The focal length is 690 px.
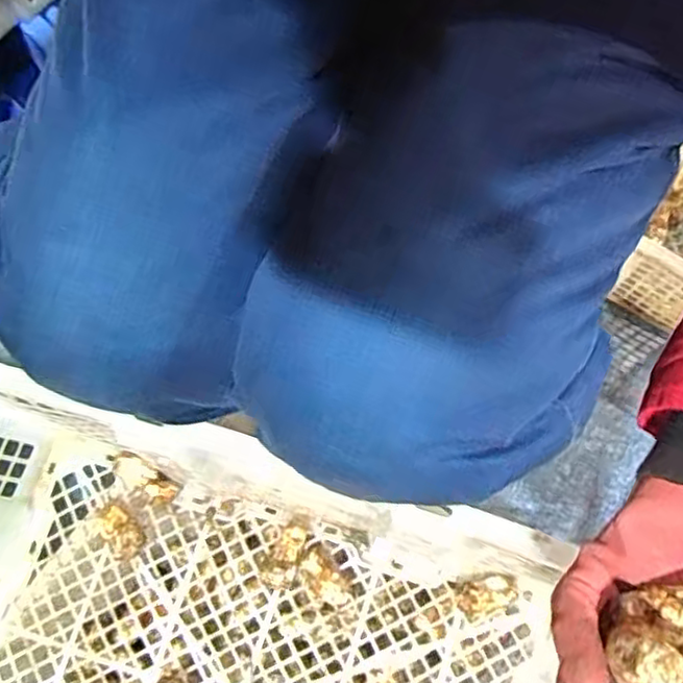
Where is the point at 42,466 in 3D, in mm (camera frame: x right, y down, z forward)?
(-235, 98, 542)

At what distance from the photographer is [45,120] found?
0.307 m

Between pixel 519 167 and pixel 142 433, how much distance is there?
266 millimetres

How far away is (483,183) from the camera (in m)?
0.252

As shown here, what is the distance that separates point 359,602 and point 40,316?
1.084 ft

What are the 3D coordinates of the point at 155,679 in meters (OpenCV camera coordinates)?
(-0.135, 0.247, 0.498)

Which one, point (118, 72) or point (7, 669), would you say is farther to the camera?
point (7, 669)

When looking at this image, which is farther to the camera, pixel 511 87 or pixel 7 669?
pixel 7 669

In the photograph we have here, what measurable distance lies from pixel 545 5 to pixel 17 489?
481 mm

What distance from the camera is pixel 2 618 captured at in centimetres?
51.9

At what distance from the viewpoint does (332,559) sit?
0.507 meters

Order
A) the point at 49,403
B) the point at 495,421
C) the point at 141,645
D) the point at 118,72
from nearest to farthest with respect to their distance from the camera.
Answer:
1. the point at 495,421
2. the point at 118,72
3. the point at 49,403
4. the point at 141,645

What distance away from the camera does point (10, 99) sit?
772mm

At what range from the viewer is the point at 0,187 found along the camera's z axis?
32.6 centimetres

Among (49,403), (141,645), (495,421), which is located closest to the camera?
(495,421)

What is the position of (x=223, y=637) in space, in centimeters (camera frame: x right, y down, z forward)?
(-8.7, 21.9, 50.5)

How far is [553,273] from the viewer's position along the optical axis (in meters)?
0.259

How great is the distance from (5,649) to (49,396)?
0.233 m

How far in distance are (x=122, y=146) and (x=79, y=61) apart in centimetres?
4.8

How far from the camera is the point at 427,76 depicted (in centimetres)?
27.5

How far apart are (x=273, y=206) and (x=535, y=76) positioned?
0.405ft

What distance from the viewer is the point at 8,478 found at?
1.673 feet
